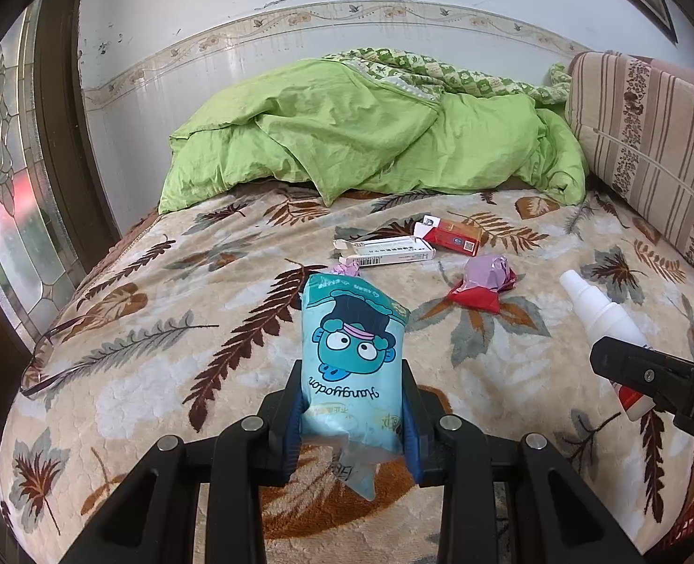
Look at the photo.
**Question:** Say the depth of the spot at pixel (155, 451).
**Answer:** 57 mm

**Question:** Work out which of the spot at pixel (242, 57) and the spot at pixel (177, 342) is closer to the camera.
**Answer:** the spot at pixel (177, 342)

**Question:** At what distance from the camera does the spot at pixel (406, 140) appear?
**Answer:** 537 mm

**Question:** How far does the spot at pixel (526, 304) lie from the point of view of this shot?
**Answer:** 264 mm

**Question:** Of the two, the spot at pixel (269, 161) and the spot at pixel (159, 311), which is closest to the camera?
**Answer:** the spot at pixel (159, 311)

**Question:** How far is the spot at pixel (155, 451) from the spot at pixel (159, 311)?
**Answer:** 307 mm

**Question:** If I drew a straight line from the spot at pixel (177, 342) to the spot at pixel (242, 57), how long would it be?
**Answer:** 880 mm

